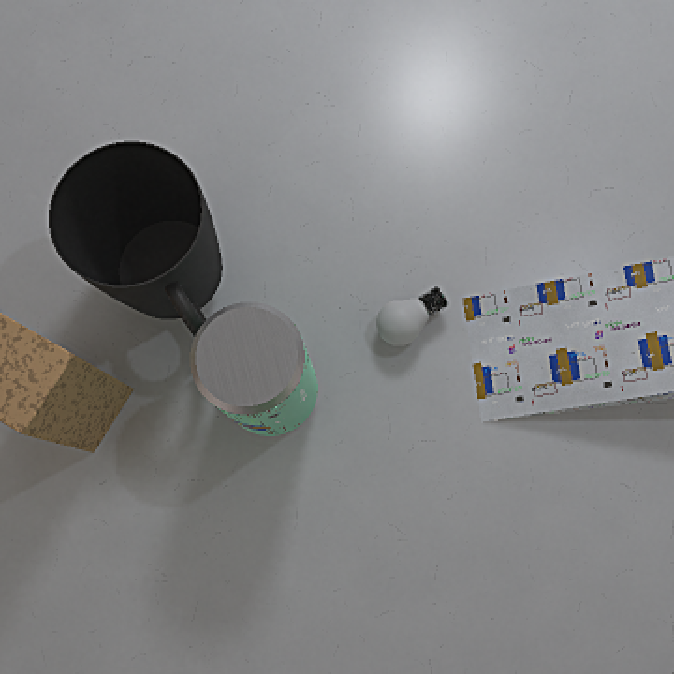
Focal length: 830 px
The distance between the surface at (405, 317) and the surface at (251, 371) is 13.9 cm.
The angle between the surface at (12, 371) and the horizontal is 0 deg.
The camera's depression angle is 77 deg.
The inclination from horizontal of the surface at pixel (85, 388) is 90 deg.
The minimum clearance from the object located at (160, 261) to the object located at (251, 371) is 0.5 cm.
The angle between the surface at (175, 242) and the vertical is 90 deg.
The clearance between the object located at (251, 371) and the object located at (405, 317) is 5.2 cm.
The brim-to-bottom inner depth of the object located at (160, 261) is 11.0 cm.
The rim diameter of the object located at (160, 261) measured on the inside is 9.1 cm.
